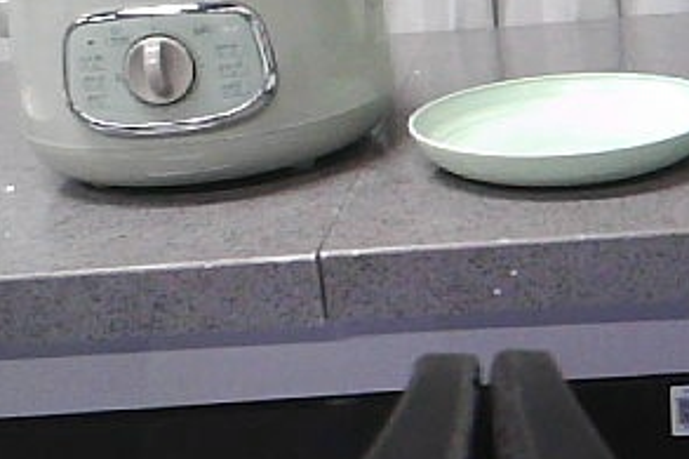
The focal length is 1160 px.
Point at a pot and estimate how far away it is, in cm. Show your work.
Pixel: (229, 71)
Opposite edges: (18, 82), (388, 56)
Size in pixels = √((388 − 18)² + (82 − 56)²) = 371 px
Real size ≈ 23.0 cm
Distance = focal length × real size / size in pixels = 1160 × 23.0 / 371 = 71.9 cm
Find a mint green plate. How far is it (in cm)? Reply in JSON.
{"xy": [558, 130], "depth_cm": 76.4}
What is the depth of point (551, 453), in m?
0.094
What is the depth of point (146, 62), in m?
0.661
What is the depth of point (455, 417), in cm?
10.0
